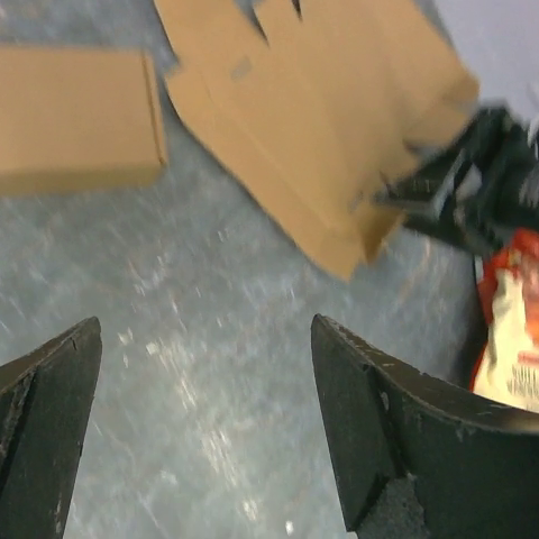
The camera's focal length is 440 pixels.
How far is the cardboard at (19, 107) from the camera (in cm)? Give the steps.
True size ≈ 10.4 cm
Edges: (17, 46), (22, 194)
Size in pixels = √((22 - 17)² + (194 - 46)²) = 148 px
Depth = focal length × true size / size in pixels = 440 × 10.4 / 148 = 30.9 cm
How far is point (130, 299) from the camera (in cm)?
36.6
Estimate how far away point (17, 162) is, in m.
0.296
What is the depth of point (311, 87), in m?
0.448
